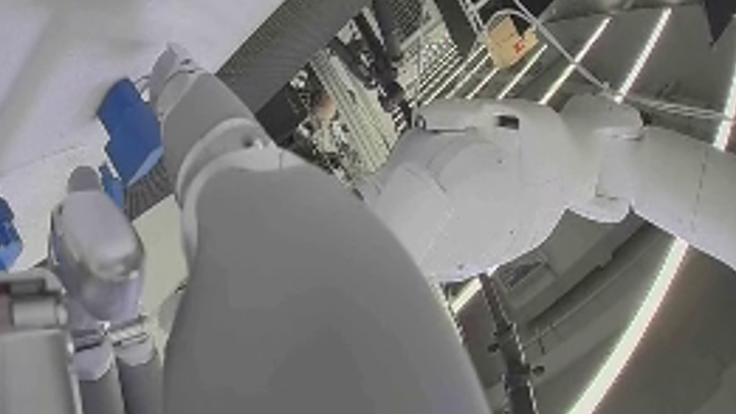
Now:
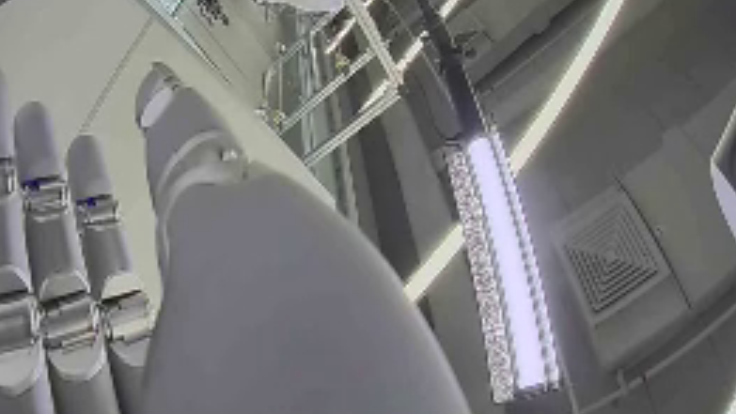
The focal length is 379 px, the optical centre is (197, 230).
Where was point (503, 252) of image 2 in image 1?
out of view
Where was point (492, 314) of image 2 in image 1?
out of view
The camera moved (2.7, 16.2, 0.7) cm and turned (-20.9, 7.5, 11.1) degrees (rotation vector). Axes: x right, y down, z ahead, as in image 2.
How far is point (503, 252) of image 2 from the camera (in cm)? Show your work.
Match in image 1: out of view, so can't triangulate
Depth by eye ≈ 48.3 cm
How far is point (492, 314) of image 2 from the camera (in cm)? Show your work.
Match in image 1: out of view, so can't triangulate
Depth by eye ≈ 47.6 cm
